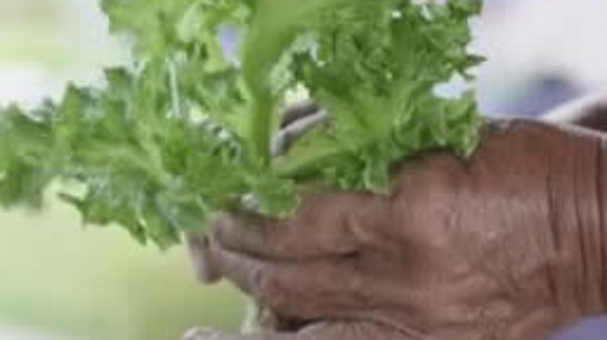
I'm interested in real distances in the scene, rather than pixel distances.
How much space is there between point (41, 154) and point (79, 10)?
1871mm

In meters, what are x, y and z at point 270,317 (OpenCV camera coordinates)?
(-0.02, 0.07, 0.99)

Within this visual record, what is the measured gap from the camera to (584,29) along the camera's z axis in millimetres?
3084

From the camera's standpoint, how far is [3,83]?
8.30 feet

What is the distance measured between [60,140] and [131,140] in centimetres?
4

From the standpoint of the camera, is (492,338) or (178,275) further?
(178,275)

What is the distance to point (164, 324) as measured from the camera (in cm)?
240

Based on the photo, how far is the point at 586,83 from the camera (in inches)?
120

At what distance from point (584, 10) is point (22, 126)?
2189 millimetres

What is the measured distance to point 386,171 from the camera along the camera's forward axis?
91 cm

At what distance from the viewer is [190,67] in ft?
3.09

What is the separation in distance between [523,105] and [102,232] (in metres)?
0.82

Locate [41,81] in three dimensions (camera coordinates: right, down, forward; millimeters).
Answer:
(-331, -112, 2564)

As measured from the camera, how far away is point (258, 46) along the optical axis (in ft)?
3.05

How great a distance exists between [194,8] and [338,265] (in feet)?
0.45

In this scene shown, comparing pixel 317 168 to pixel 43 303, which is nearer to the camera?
pixel 317 168

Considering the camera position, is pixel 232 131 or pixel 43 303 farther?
pixel 43 303

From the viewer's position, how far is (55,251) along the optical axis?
240 cm

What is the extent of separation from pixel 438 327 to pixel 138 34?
198 millimetres

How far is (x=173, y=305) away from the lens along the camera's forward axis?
7.87 ft

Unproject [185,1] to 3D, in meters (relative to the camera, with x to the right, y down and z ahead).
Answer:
(-0.05, -0.08, 0.94)
